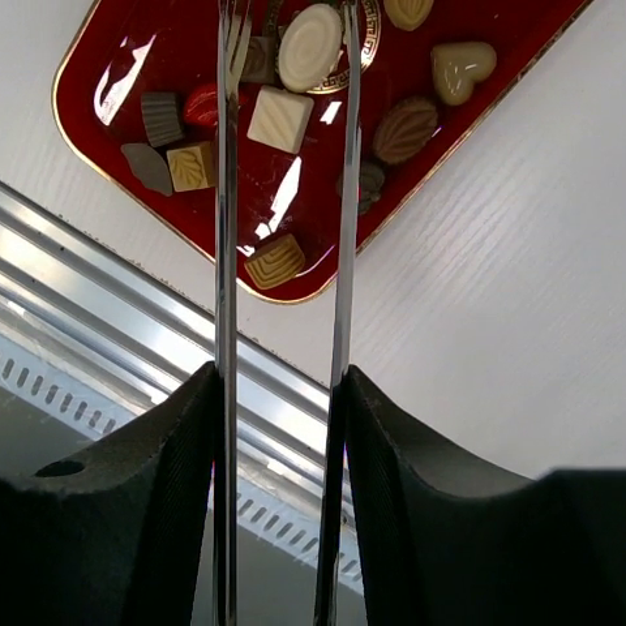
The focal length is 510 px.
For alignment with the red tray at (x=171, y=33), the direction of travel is left.
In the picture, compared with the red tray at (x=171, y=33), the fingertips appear lower.
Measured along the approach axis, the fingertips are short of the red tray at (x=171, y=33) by 17.6cm.
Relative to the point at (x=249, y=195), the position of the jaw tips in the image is lower.
